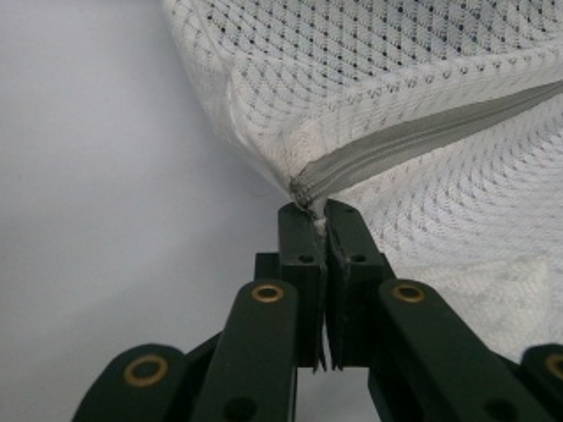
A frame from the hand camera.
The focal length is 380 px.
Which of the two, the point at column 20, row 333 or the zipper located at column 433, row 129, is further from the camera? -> The zipper located at column 433, row 129
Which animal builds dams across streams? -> The beaver.
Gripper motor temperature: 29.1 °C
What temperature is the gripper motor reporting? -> The gripper motor is reporting 29.1 °C.
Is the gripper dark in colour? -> Yes, it's black.
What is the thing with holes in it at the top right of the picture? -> White mesh fabric.
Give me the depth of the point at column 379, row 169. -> 13.4 cm
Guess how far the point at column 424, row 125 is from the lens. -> 14.8 cm
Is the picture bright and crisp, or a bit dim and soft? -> A bit dim and soft.
